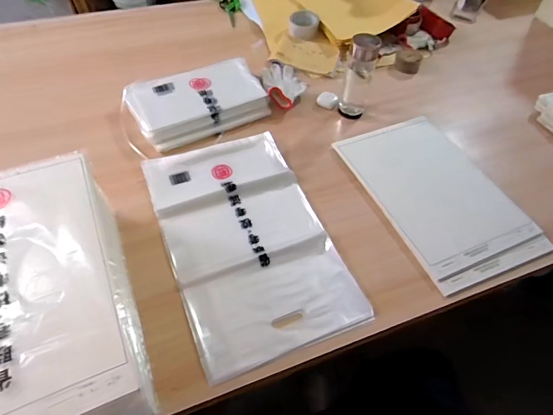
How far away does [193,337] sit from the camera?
601 millimetres

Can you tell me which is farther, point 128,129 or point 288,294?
point 128,129

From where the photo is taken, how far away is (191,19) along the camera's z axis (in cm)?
120.8

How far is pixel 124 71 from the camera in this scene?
1099 mm

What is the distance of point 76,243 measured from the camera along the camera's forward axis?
49.8 centimetres

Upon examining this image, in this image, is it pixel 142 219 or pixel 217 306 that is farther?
pixel 142 219

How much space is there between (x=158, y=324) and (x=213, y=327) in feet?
0.29

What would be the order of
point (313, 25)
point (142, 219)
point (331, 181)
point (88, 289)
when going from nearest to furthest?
point (88, 289), point (142, 219), point (331, 181), point (313, 25)

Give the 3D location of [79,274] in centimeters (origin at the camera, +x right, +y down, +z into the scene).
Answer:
(-24.2, 8.3, 47.4)

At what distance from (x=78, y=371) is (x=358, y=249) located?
1.552 feet

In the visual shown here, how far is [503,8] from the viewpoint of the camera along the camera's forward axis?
1.37 meters

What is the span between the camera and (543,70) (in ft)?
4.34

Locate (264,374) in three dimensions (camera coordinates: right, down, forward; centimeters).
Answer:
(-1.8, 25.0, 57.7)

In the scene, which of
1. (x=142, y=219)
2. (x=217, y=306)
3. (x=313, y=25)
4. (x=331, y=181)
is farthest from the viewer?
(x=313, y=25)

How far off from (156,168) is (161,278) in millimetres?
254

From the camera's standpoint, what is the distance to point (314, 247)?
0.70 meters

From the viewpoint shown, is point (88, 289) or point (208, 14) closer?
point (88, 289)

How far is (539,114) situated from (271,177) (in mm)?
671

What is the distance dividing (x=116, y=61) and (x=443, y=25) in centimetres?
96.2

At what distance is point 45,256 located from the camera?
48.5 centimetres

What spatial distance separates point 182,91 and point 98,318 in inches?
23.97

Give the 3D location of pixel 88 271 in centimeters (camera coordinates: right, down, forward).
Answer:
(-23.3, 8.0, 47.6)

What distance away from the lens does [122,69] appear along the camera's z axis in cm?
110.1
